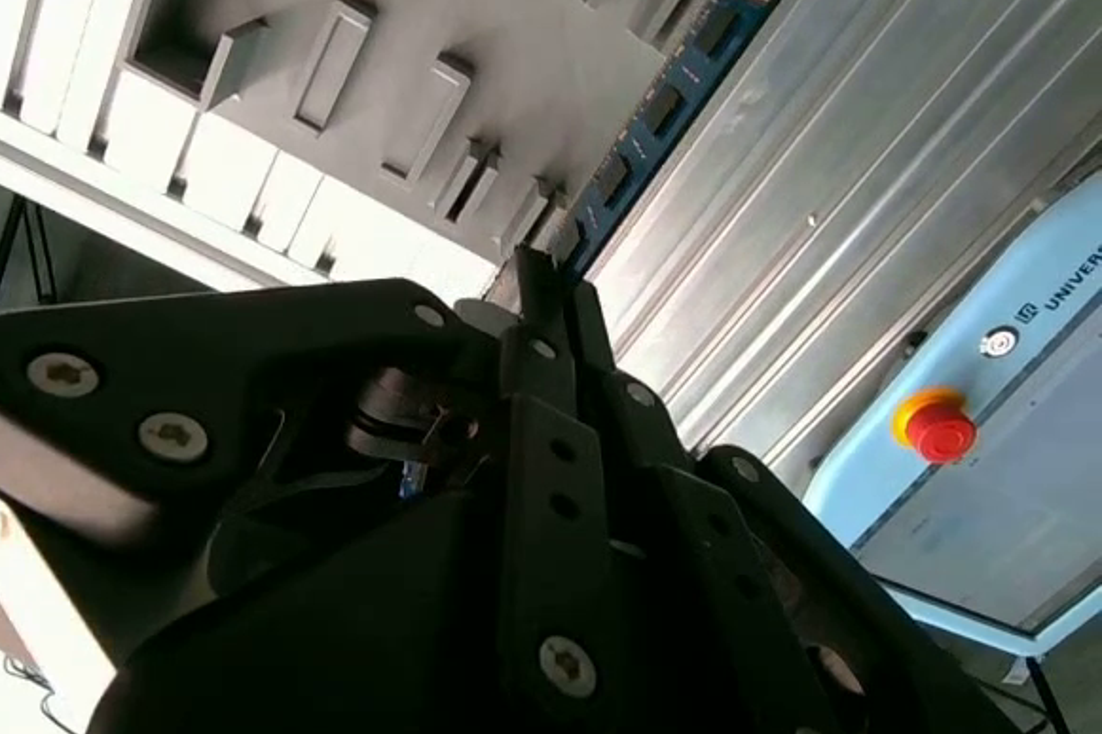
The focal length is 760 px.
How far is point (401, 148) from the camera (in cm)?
33.9
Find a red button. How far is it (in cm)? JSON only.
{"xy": [939, 429], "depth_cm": 36.0}
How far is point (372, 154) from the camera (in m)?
0.349
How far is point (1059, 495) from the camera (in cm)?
41.7
